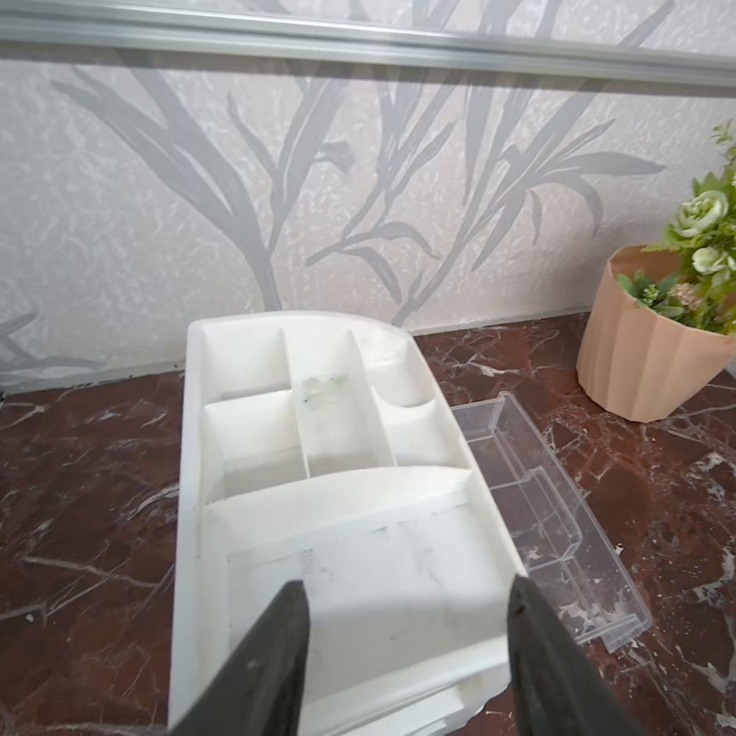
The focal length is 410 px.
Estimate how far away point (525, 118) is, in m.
0.576
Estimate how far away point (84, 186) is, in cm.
46.4
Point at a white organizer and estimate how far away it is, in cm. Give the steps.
Position in the image: (333, 489)
Endpoints: (178, 518), (509, 534)
Span in pixels = sqrt((509 - 178)**2 + (534 - 518)**2) = 331 px
True span ~ 17.8 cm
Distance from the camera = focal length * true span / span in pixels = 410 * 17.8 / 331 = 22.0 cm
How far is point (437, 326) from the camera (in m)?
0.755
